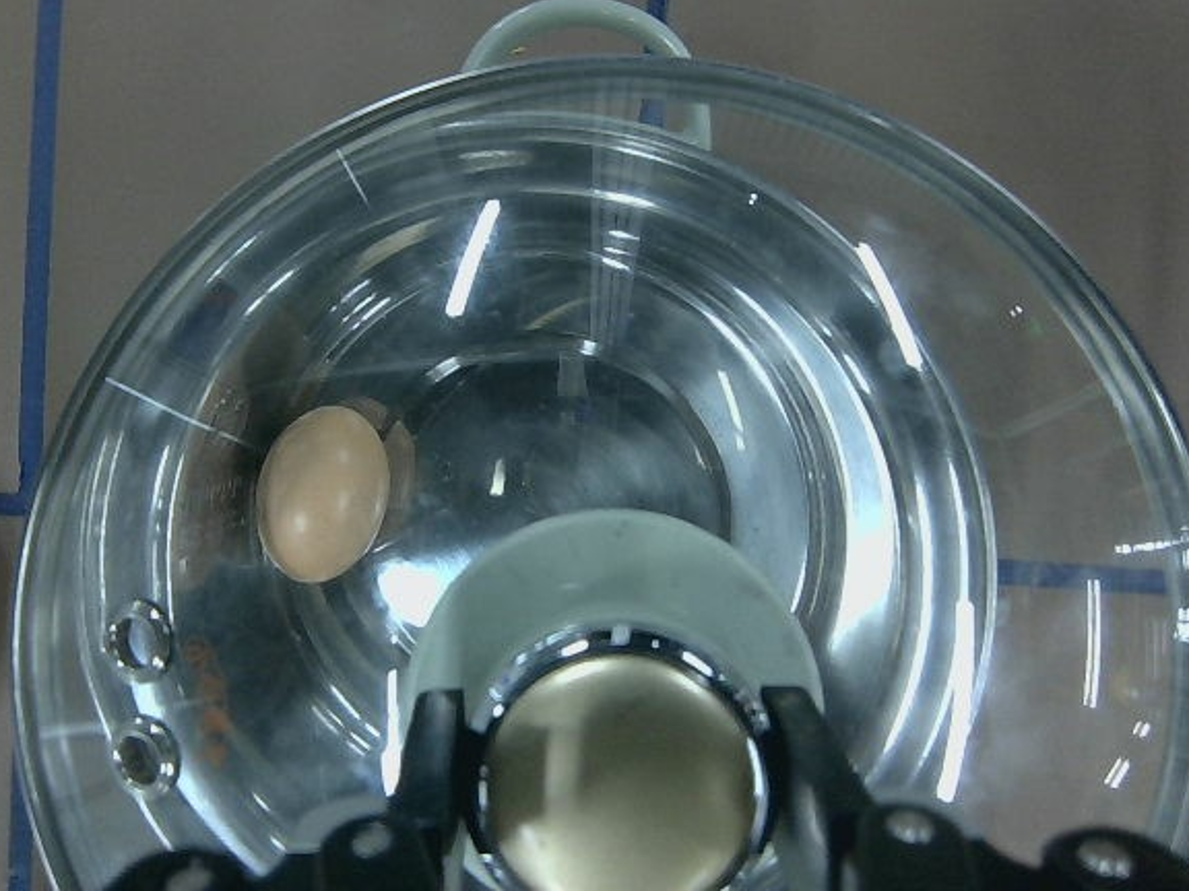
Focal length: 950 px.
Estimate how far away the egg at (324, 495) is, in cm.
31.8
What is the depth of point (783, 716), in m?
0.142
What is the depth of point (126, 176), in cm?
38.2
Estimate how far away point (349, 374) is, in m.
0.312
